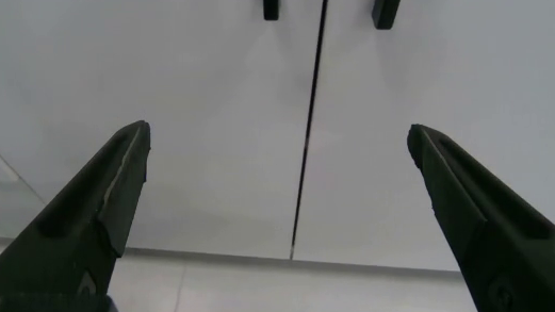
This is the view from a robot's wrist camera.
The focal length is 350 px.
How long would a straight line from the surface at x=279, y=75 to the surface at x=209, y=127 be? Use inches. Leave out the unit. 4.1
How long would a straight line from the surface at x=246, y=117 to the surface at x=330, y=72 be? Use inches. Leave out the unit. 3.9
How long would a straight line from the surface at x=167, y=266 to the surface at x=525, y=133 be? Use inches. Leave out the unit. 20.8
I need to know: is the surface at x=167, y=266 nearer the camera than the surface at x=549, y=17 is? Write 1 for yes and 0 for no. 0
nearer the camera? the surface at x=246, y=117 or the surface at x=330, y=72 surface at x=330, y=72
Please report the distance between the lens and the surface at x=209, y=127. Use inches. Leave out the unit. 14.3
